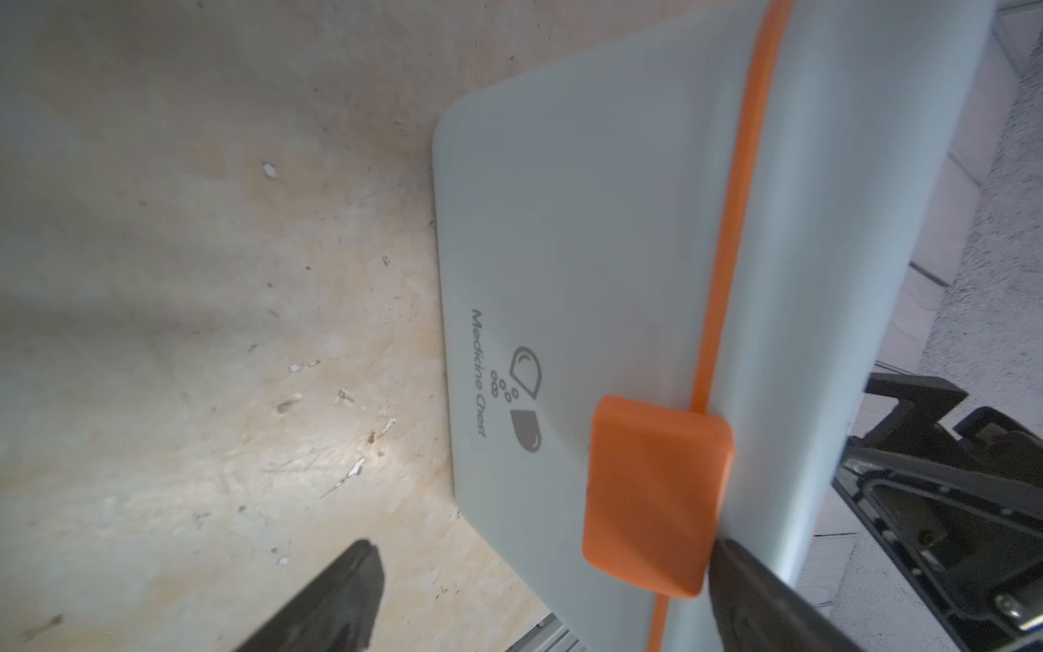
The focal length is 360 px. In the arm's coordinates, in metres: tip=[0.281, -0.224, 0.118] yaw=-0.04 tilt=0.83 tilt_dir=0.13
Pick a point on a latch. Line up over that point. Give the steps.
Latch: at (655, 497)
Spot straight below the gripper: (361, 408)
Error right in the picture ≈ 0.018 m
Error up in the picture ≈ 0.018 m (measured in the arm's xy plane; from this camera angle, the point appears below the landing spot)
Picture right, in the arm's axes = (cos(yaw), sin(yaw)) = (cos(-0.04), sin(-0.04)) = (0.999, -0.040)
Picture up, in the arm's axes = (-sin(yaw), cos(yaw)) = (0.040, 0.999)
Move = error right × picture right + error up × picture up = 0.018 × (0.999, -0.040) + 0.018 × (0.040, 0.999) = (0.019, 0.017) m
Goal = tip + move = (0.281, -0.224) + (0.019, 0.017) = (0.300, -0.207) m
Length of the move = √(0.019² + 0.017²) = 0.025 m
Lined up before the move (within 0.02 m)? 0.025 ≥ 0.02, so no
